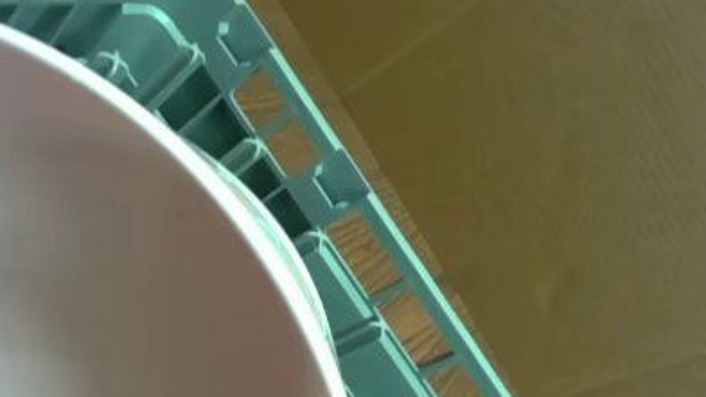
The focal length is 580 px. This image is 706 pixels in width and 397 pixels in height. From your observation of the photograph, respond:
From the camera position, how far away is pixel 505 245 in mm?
565

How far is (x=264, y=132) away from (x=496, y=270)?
0.328m

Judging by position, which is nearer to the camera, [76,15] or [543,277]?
[76,15]

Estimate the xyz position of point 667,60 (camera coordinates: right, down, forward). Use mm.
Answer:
(251, -110, 477)

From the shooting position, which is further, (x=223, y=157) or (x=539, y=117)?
(x=539, y=117)

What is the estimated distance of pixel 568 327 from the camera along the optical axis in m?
0.553

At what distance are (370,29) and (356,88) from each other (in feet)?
0.193

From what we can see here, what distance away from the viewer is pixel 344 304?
1.114 feet

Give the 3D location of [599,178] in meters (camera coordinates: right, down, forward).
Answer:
(0.216, -0.017, 0.518)

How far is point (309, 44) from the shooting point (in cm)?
61.4

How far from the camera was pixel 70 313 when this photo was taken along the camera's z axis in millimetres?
118

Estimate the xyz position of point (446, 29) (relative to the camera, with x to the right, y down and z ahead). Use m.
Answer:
(0.086, -0.155, 0.552)

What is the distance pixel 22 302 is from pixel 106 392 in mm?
26

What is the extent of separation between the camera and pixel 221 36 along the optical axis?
1.060 ft

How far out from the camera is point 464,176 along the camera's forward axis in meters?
0.572

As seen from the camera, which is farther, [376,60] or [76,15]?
[376,60]

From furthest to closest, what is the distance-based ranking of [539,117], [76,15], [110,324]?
[539,117], [76,15], [110,324]

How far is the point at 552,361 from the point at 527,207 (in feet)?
0.509

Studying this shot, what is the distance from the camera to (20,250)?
11.4 centimetres

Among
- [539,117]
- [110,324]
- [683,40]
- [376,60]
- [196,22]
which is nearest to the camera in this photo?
[110,324]

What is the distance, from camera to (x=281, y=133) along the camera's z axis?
329mm

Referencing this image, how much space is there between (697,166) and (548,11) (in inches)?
6.98

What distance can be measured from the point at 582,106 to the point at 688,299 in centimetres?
18.9
